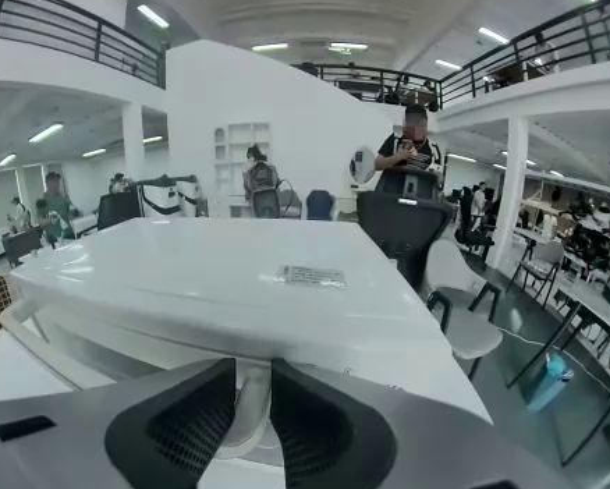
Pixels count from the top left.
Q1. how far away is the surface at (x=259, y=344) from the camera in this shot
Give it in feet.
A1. 0.3 ft

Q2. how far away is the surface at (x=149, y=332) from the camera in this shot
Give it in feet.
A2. 0.3 ft

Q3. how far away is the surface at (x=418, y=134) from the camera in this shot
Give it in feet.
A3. 4.5 ft

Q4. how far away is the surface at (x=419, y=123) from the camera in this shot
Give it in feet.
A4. 4.4 ft

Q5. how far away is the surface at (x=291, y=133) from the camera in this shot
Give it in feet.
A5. 10.6 ft

